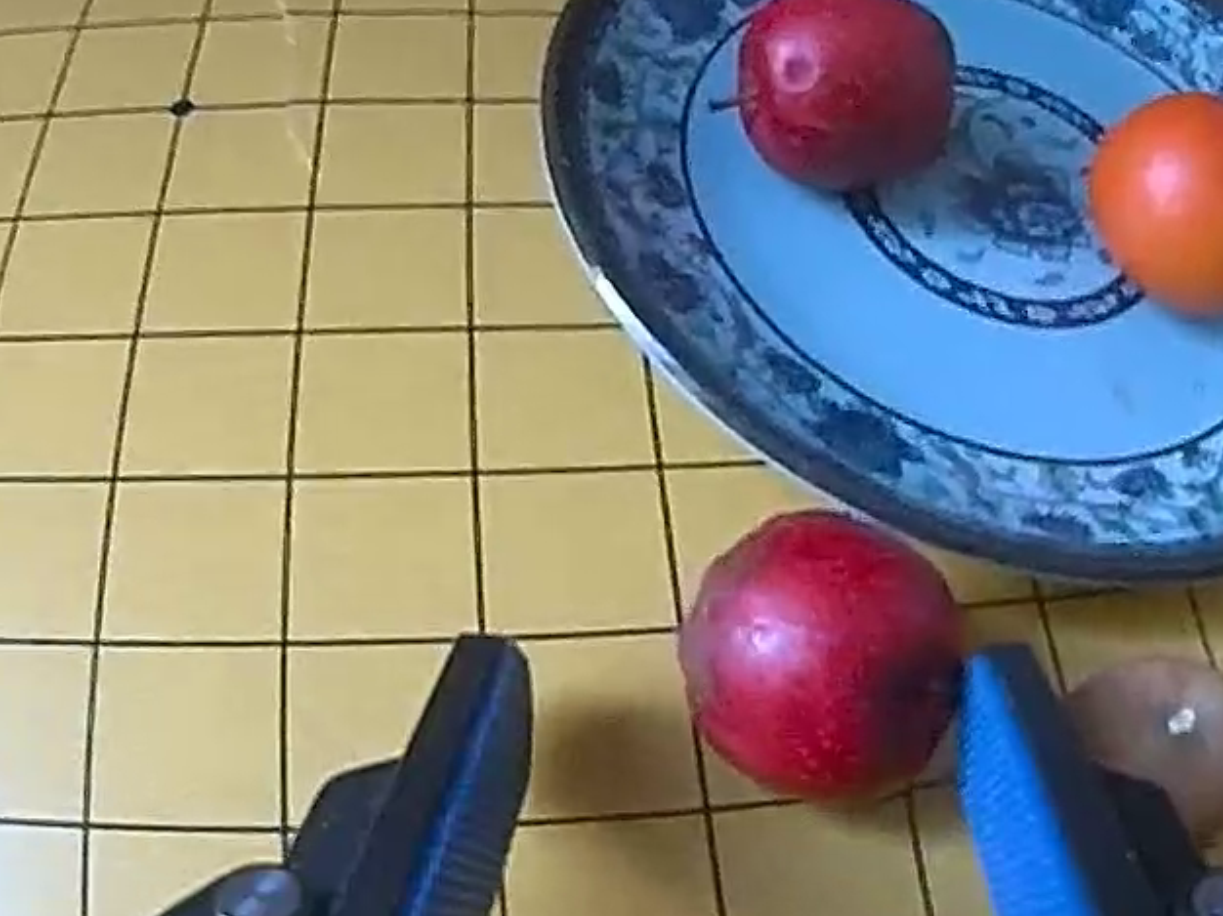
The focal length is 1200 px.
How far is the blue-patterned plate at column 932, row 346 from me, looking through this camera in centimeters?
16.6
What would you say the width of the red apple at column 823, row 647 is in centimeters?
2.9
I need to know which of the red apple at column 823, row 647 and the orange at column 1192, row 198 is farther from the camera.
orange
